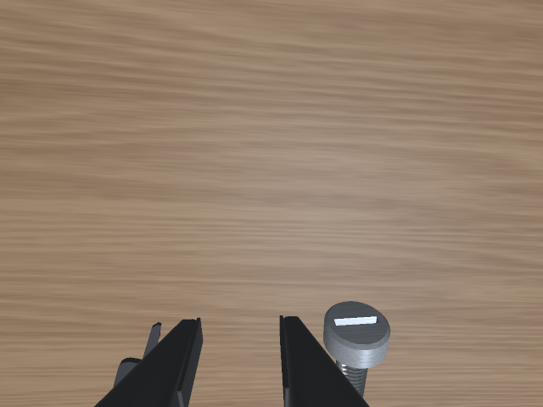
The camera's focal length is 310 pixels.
Which of the two, the point at [108, 30] or the point at [495, 201], is further from the camera? Answer: It's the point at [495, 201].
Is the bolt at [355, 339] less than 20 cm away from where the picture was taken? Write 1 for yes and 0 for no. Answer: 1
Depth order question: does the point at [246, 326] come after the point at [29, 43] going away from the camera? Write 1 for yes and 0 for no. Answer: 1
